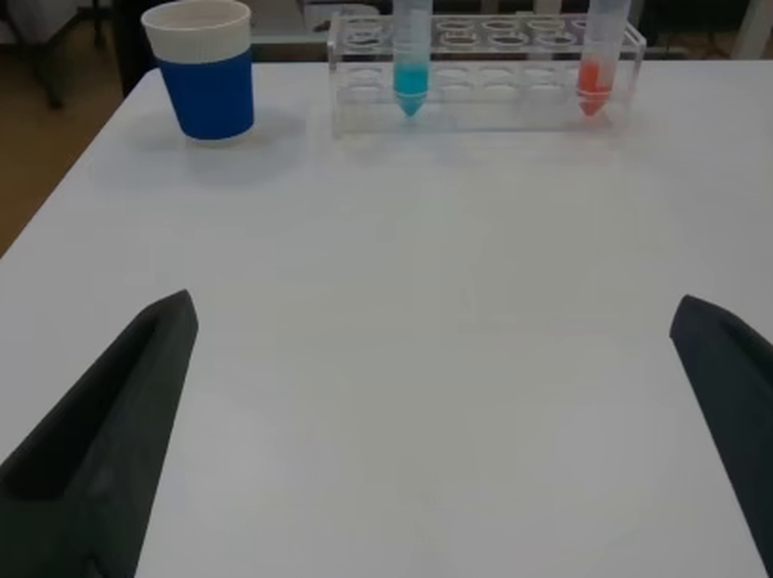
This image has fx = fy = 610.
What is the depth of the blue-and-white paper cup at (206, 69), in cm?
43.2
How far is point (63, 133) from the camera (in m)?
2.148
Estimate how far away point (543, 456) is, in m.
0.269
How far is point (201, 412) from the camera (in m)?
0.288
